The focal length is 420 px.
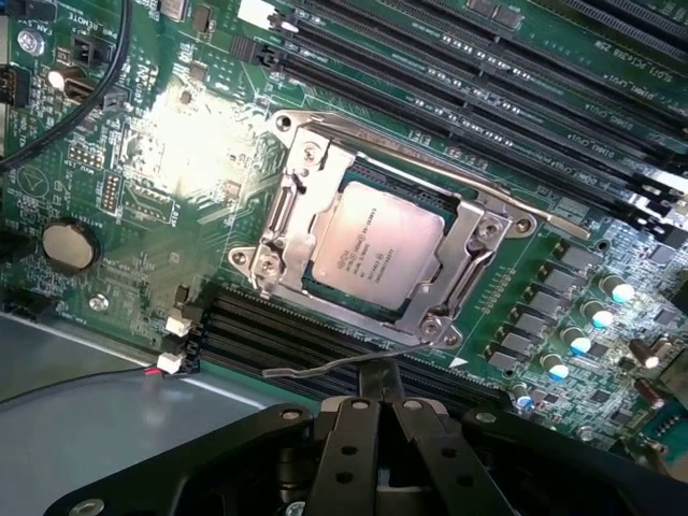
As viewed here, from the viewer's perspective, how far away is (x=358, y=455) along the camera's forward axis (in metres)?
0.09

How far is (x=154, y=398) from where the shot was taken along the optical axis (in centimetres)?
17.6

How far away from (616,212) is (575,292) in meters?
0.04

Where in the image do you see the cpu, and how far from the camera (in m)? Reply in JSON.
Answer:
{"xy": [377, 246], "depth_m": 0.154}

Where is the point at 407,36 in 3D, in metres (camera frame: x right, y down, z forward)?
(0.020, -0.070, 0.129)

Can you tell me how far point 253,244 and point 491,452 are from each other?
11.1 centimetres

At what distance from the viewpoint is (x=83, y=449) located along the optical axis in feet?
0.49

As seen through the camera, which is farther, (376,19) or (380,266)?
(380,266)

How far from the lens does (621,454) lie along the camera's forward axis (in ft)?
0.65

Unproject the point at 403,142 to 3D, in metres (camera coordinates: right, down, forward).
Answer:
(0.020, -0.041, 0.144)

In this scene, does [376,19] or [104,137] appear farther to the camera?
[104,137]

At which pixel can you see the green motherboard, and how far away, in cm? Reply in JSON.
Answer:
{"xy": [172, 152], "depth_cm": 15.3}

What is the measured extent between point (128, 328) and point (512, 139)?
0.17 metres

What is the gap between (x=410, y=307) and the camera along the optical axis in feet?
0.54

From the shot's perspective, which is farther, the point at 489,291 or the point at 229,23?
the point at 489,291

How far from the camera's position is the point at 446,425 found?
0.344 feet

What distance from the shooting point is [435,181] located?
0.484ft

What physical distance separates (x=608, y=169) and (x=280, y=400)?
0.532 ft

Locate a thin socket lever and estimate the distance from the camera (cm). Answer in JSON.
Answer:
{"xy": [324, 368], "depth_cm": 18.3}

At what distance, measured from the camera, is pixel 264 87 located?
0.14 metres
